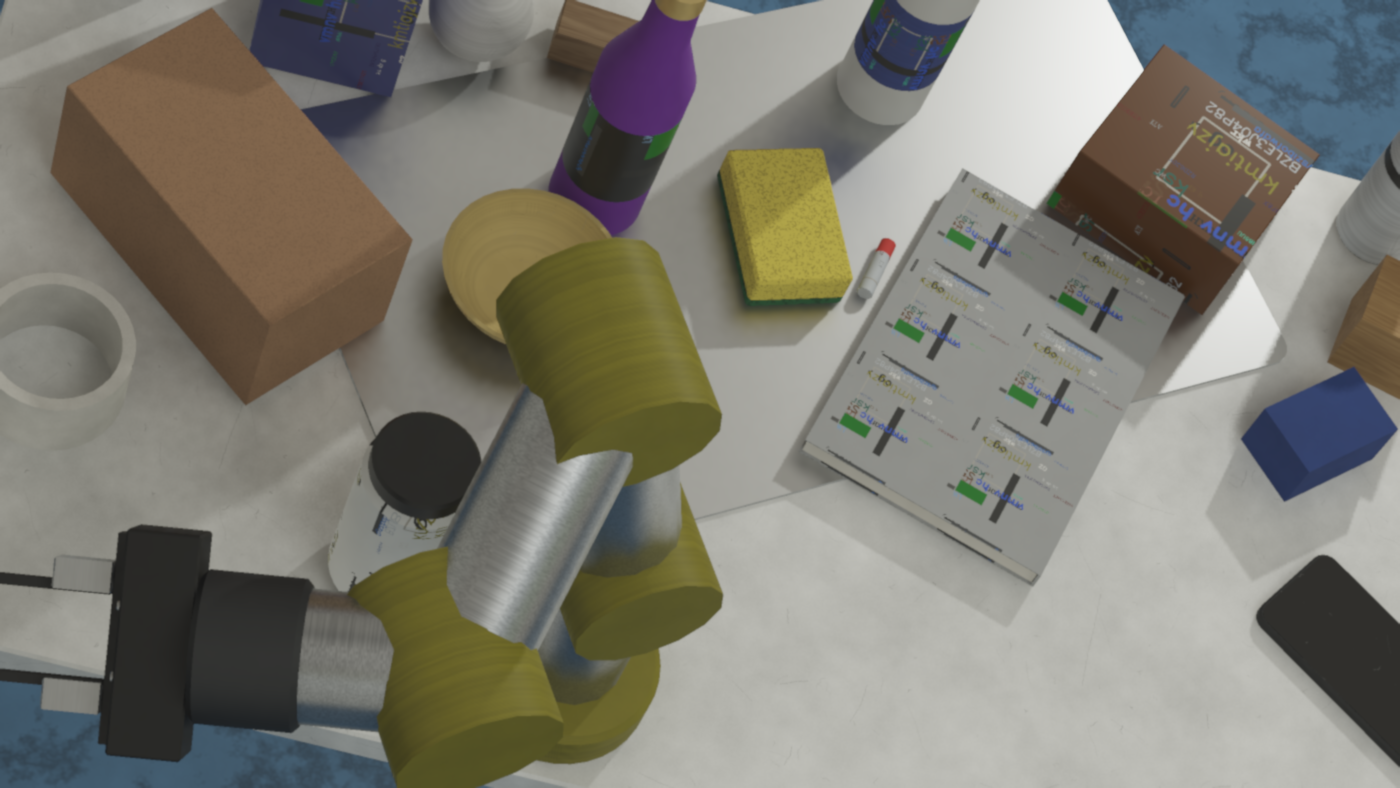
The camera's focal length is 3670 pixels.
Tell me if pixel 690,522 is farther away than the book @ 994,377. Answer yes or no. no
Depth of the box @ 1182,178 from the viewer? approx. 2.34 m
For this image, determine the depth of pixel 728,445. approx. 2.23 m
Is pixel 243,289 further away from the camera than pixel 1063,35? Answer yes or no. no
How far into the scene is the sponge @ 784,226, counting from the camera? approx. 2.29 m
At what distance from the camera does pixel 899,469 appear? approx. 2.24 m
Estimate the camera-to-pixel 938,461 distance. approx. 2.25 m
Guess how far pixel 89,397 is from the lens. approx. 2.09 m
